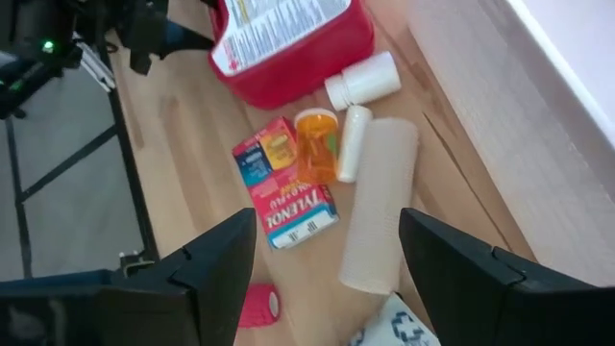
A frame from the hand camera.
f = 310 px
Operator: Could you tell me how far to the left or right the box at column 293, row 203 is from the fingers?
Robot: 2.3cm left, more or less.
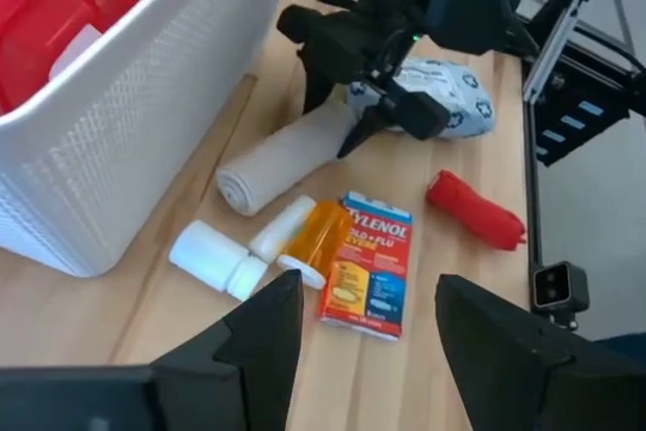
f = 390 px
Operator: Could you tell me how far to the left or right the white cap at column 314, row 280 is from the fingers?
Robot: 2.9cm left, more or less.
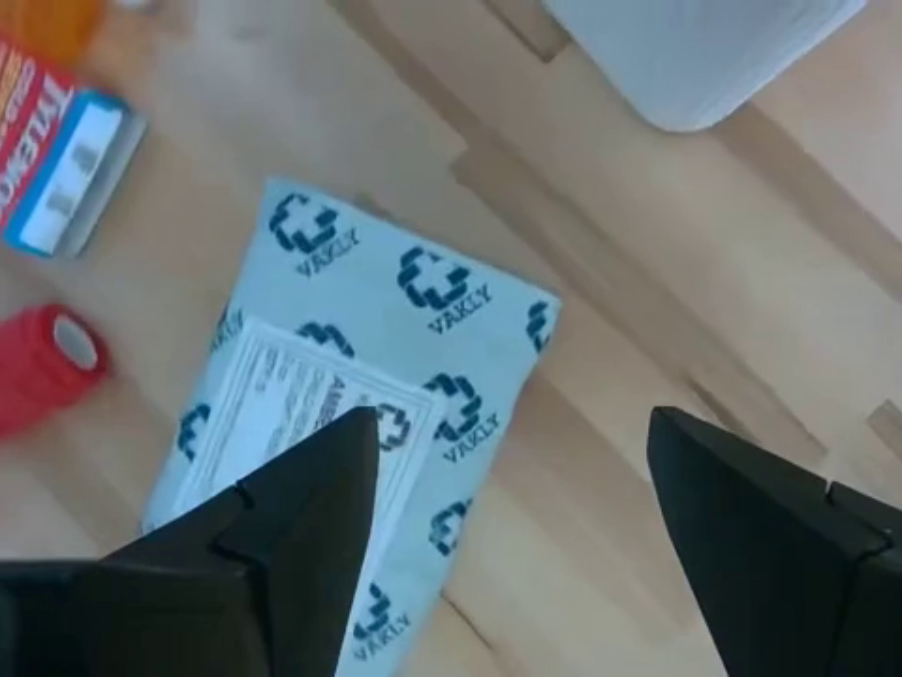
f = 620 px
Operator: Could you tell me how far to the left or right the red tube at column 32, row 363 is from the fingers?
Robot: 18.9cm left, more or less.
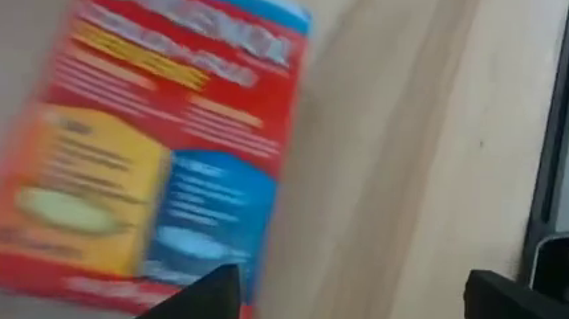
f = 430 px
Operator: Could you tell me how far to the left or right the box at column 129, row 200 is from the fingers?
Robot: 6.8cm left, more or less.
